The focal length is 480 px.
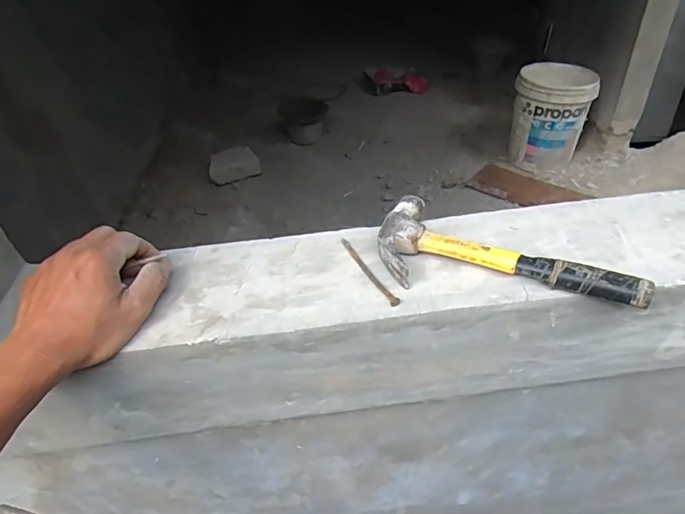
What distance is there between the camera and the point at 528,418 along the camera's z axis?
1.618 ft

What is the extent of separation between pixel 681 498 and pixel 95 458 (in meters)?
0.790

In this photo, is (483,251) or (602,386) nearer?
(483,251)

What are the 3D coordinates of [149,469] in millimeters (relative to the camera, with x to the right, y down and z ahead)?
(-201, 223, 506)

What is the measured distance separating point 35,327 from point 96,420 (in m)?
0.117

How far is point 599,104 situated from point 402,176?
822 millimetres

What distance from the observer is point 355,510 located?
61.3 cm

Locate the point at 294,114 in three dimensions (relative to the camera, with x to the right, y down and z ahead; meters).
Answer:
(-0.221, -0.660, 2.262)

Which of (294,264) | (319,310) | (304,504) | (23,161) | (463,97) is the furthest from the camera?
(463,97)

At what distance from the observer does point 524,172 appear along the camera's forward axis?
1.909 m

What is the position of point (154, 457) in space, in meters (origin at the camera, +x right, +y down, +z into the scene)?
(-0.190, 0.205, 0.492)

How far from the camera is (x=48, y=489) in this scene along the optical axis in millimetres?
522

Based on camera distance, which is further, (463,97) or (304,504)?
(463,97)

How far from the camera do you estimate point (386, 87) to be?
2625 mm

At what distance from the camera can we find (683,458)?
0.586 metres

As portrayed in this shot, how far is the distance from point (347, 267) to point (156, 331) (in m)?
0.163

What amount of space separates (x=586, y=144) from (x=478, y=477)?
180.6 centimetres

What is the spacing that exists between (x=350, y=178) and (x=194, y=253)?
64.78 inches

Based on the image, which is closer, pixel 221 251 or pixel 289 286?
pixel 289 286

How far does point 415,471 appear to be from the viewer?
55.3cm

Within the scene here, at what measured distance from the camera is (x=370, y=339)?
0.383 meters

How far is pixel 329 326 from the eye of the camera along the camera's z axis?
0.373m

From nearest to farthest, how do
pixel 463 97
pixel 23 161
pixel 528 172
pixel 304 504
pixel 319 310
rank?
pixel 319 310 → pixel 304 504 → pixel 23 161 → pixel 528 172 → pixel 463 97
